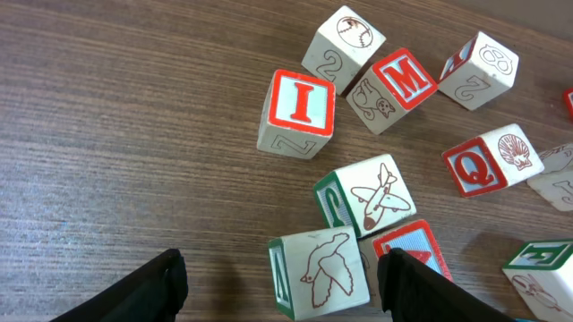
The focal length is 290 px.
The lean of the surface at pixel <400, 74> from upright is 89°.
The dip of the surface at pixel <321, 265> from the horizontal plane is 2°.
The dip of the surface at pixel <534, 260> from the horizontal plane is 88°.
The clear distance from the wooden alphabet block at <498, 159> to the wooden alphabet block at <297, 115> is 82 mm.
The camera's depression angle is 66°.
